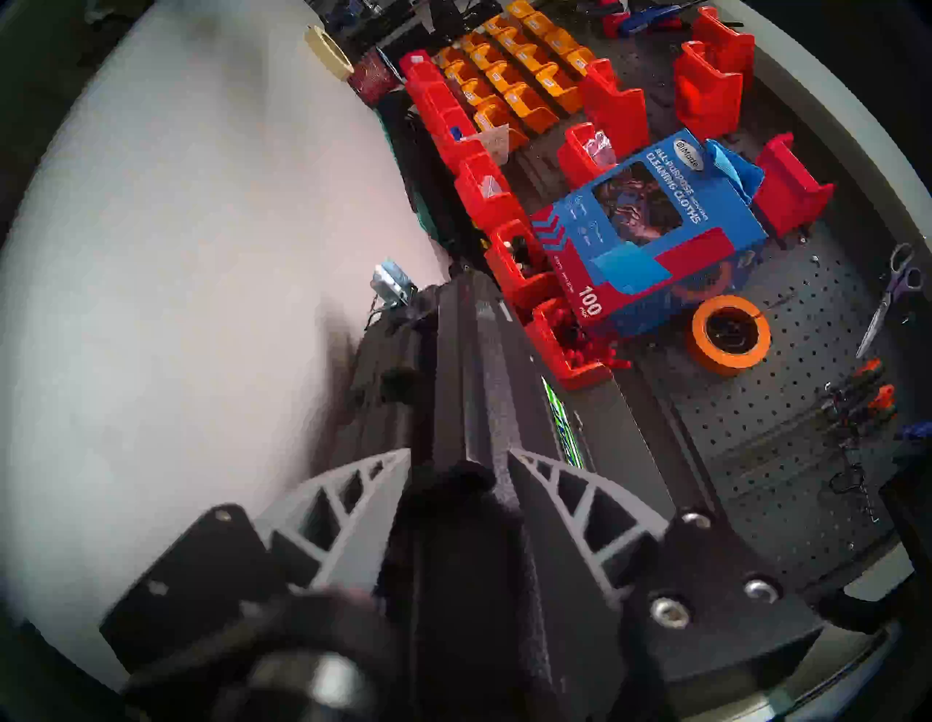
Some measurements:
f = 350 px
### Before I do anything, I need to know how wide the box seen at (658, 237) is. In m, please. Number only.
0.235

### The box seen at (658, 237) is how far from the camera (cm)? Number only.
39.7

